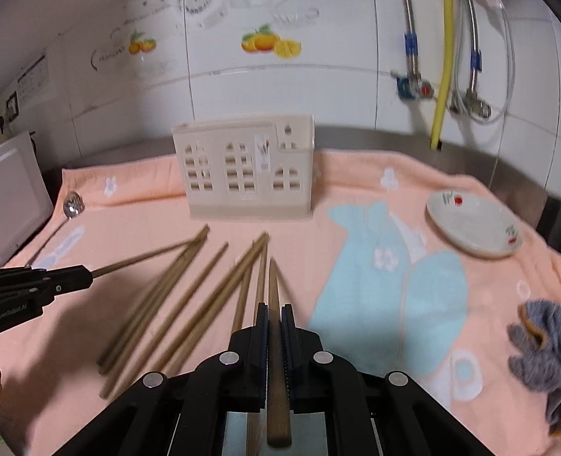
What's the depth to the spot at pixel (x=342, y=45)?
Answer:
about 0.320 m
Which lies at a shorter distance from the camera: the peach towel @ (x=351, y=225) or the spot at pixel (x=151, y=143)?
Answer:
the peach towel @ (x=351, y=225)
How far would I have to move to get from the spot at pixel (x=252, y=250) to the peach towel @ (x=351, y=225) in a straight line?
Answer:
about 0.149 m
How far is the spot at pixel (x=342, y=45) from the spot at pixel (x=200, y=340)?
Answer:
about 0.465 m
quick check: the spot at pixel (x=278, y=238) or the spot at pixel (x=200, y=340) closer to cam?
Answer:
the spot at pixel (x=200, y=340)
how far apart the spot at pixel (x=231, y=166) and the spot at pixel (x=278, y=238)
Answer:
about 0.114 m
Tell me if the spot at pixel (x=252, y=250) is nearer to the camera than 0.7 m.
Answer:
yep
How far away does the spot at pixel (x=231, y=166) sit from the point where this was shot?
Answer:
about 0.316 m
